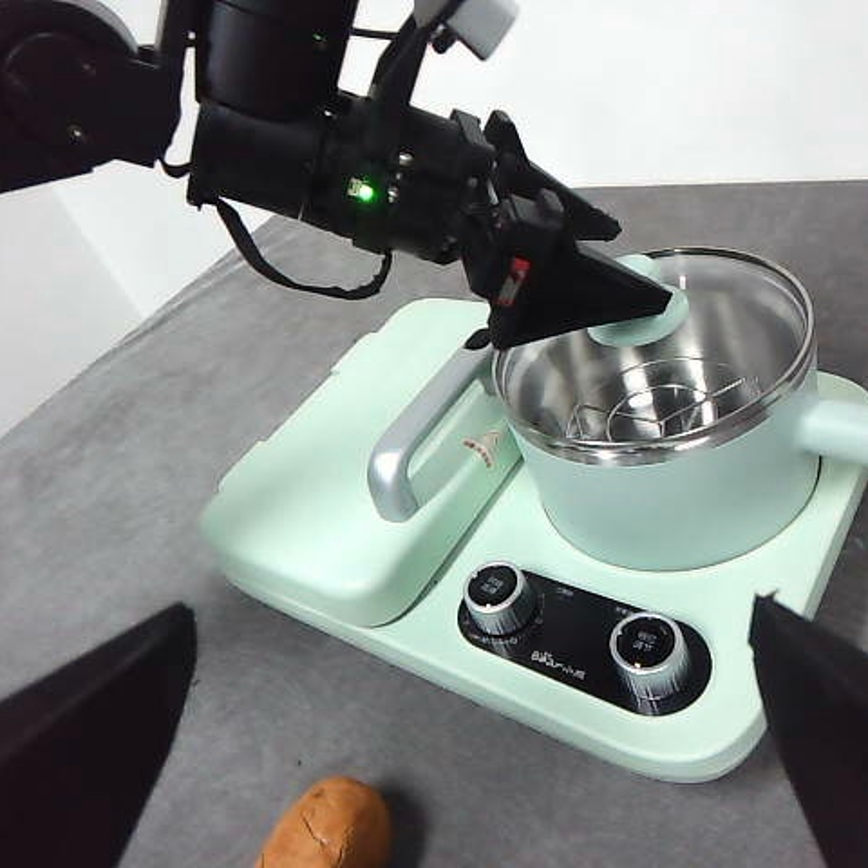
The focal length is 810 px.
Operator: How much higher or lower than the tool line is the potato, as seen by the wrist camera? Use centimeters. Digits only. Use signs: + is down.
Robot: 23.4
Operator: Which way is the potato from the fingertips, left or right, and how far? Use centimeters. Digits only. Use signs: + is right.
Robot: -6.3
Operator: How far must you still advance to be level with the potato? Use centimeters. Digits only.
Robot: 18.1
